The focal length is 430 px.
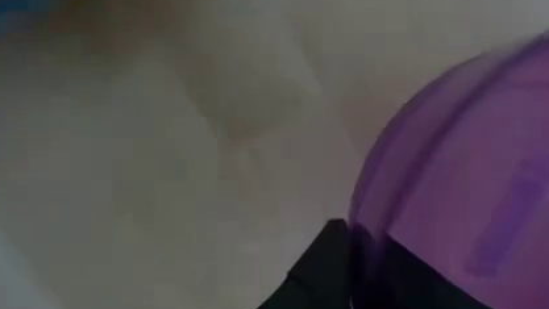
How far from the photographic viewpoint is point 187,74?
6.08 inches

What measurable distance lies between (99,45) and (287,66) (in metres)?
0.065

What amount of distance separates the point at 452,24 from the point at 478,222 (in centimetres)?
7.5

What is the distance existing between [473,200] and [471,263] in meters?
0.022

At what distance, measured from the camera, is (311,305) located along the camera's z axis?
0.062 metres

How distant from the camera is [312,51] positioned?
0.156m

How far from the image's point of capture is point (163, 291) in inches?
6.57

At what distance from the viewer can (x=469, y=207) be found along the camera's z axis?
14.4 cm

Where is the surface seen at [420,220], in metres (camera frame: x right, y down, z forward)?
(0.051, 0.023, 0.146)

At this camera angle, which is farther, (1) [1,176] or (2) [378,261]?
(1) [1,176]

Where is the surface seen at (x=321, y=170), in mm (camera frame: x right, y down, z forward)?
(18, 6, 164)

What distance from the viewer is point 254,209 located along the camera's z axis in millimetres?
164

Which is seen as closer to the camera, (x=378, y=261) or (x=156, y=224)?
(x=378, y=261)

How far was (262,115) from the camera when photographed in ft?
0.520

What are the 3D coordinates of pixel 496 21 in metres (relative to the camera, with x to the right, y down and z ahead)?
(0.086, -0.051, 0.159)

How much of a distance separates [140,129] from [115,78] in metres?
0.019

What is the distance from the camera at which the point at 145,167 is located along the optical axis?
15.9cm

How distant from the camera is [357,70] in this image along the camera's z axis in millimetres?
158

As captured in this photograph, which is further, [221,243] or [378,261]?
[221,243]

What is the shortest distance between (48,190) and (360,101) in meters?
0.118
